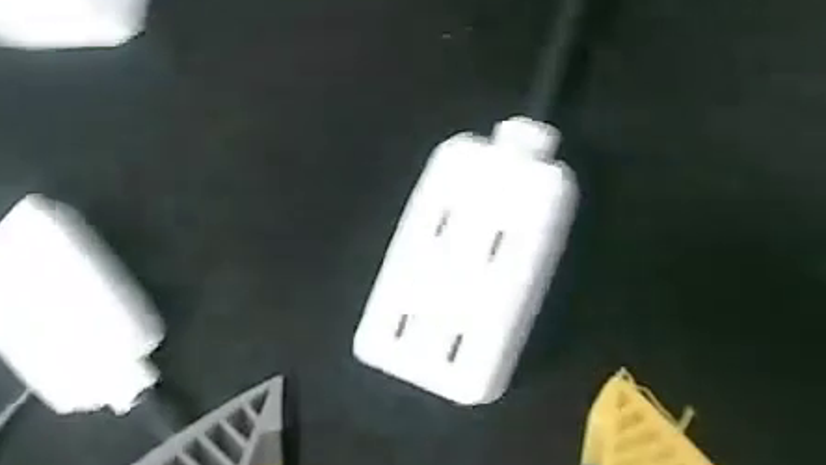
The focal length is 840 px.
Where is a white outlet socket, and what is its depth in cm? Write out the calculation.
Pixel: (473, 265)
Edges: (419, 386), (531, 120)
Span in the image = √((531 − 419)² + (386 − 120)²) = 289 px
Real span ≈ 5.3 cm
Depth = focal length × real span ÷ span in the image = 840 × 5.3 ÷ 289 = 15.4 cm
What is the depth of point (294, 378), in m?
0.21
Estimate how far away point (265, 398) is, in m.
0.12
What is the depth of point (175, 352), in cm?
22.3
